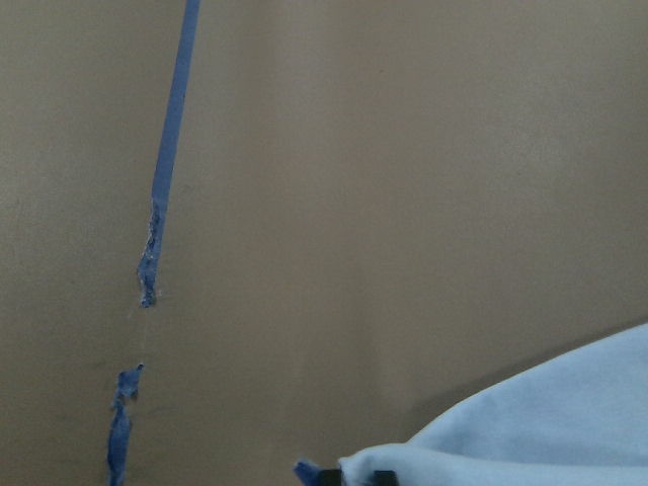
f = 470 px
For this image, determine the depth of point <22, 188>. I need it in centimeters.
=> approximately 26.3 centimeters
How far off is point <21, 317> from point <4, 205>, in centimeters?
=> approximately 7.0 centimeters
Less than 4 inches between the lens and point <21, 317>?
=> no
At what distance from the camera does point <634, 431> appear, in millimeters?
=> approximately 190 millimeters
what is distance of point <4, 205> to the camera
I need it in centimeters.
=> approximately 26.0 centimeters
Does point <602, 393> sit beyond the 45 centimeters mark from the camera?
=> no
